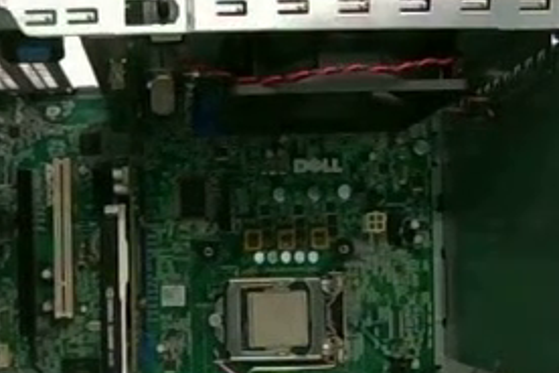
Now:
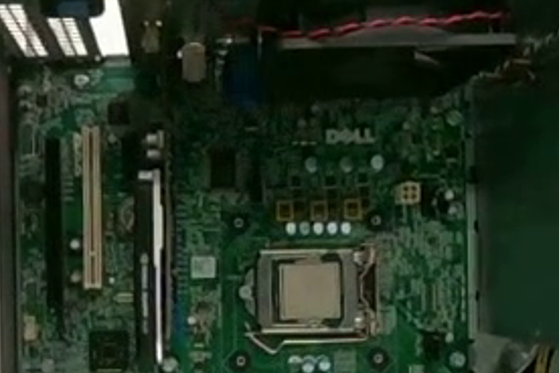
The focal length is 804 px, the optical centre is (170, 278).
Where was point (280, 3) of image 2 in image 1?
[235, 48]
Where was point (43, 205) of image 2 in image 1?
[16, 235]
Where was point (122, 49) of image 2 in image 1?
[92, 82]
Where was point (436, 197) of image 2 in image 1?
[402, 226]
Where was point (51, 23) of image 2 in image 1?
[17, 63]
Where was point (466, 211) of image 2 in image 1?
[433, 240]
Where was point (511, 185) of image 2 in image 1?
[474, 216]
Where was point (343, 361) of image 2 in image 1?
out of view
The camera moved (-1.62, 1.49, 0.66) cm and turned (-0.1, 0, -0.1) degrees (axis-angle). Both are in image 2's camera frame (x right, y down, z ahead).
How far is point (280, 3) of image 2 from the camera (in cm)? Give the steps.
In image 1: (235, 48)
Lens distortion: small
With the camera's turn undone = (235, 48) rotated by (0.1, 0, 0.1) degrees = (235, 47)
Shift in x = 235 - 280 = -45 px
Pixels from centre = 235 - 170 = 65 px
Depth = (focal length × move right - pixels from centre × move ahead) / shift = (804 × (-1.62) - 65 × 0.66) / (-45) = (-1302.48 - 42.9) / (-45) = -1345.38 / (-45) = 29.9 cm
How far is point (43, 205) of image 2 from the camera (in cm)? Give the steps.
In image 1: (16, 235)
Lens distortion: small
With the camera's turn undone = (16, 235) rotated by (0.1, 0, 0.1) degrees = (16, 233)
Shift in y = 233 - 205 = 28 px
Pixels from centre = 233 - 278 = -45 px
Depth = (focal length × move down - pixels from centre × move ahead) / shift = (804 × 1.49 - (-45) × 0.66) / 28 = (1197.96 - (-29.7)) / 28 = 1227.66 / 28 = 43.8 cm
